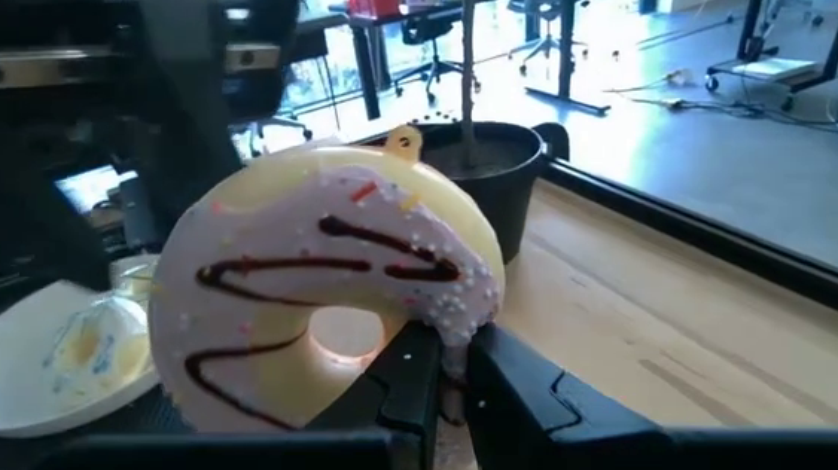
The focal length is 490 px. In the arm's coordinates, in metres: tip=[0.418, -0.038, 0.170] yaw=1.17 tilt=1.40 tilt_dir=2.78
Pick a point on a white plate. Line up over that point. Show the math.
White plate: at (51, 368)
Spot straight below the gripper: (454, 331)
Offset right in the image ≈ -0.320 m
Offset up in the image ≈ 0.188 m (measured in the arm's xy plane; from this camera angle, the point appears below the landing spot)
Image right, in the arm's axes = (cos(yaw), sin(yaw)) = (cos(1.17), sin(1.17)) = (0.390, 0.921)
Image up, in the arm's axes = (-sin(yaw), cos(yaw)) = (-0.921, 0.390)
Move = offset right × image right + offset up × image up = -0.320 × (0.390, 0.921) + 0.188 × (-0.921, 0.390) = (-0.298, -0.221) m
Target = tip + move = (0.418, -0.038) + (-0.298, -0.221) = (0.120, -0.259) m
Length of the move = √((-0.298)² + (-0.221)²) = 0.371 m
Lined up before moving (within 0.02 m)? 0.371 ≥ 0.02, so no
